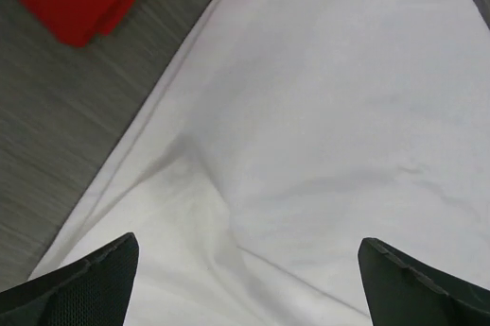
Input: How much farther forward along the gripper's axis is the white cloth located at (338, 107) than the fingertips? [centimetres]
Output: 14.3
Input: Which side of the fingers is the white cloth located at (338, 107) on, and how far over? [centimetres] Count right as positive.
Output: 6.2
